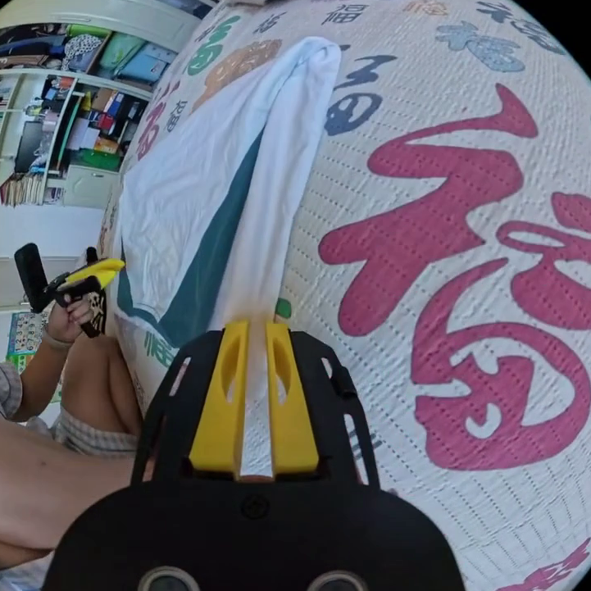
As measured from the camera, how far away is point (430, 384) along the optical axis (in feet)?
0.365

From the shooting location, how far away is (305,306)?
160 mm

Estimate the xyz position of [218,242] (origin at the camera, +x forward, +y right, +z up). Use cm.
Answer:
(20.0, -6.8, 5.0)

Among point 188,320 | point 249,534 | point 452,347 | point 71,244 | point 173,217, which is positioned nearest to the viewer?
point 249,534

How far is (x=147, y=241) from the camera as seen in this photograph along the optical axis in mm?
321

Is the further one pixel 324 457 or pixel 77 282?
pixel 77 282

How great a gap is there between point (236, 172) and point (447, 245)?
18.4cm

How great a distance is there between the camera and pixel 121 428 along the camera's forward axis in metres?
0.360

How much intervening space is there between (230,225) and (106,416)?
0.492 meters

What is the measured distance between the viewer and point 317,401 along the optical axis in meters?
0.075

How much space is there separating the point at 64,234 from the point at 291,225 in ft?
10.440

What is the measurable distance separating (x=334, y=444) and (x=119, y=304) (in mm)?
537

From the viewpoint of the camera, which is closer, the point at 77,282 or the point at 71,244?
the point at 77,282

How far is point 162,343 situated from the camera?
309mm

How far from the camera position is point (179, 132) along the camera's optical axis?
30.2cm

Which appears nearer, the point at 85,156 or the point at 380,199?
the point at 380,199

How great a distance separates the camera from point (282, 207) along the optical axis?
17.3cm

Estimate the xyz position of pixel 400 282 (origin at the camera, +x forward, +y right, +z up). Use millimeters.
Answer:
(126, 60, 9)

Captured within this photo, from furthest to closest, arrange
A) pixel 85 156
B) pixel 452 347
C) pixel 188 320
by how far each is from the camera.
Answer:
pixel 85 156 → pixel 188 320 → pixel 452 347

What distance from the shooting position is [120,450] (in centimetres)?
31.7

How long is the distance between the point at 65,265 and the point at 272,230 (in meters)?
3.251

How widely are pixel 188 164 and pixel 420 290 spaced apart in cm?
30.9

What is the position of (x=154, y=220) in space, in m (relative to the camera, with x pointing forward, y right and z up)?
(0.310, -0.214, 0.124)
